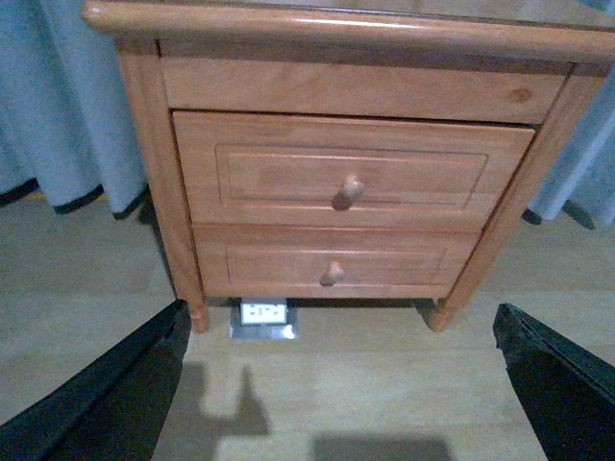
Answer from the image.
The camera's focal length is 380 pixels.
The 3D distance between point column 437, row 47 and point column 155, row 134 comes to 27.3cm.
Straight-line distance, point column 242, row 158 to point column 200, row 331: 37.1cm.
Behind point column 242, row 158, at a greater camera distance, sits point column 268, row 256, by 10.7cm.
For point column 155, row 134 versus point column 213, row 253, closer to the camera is point column 155, row 134.
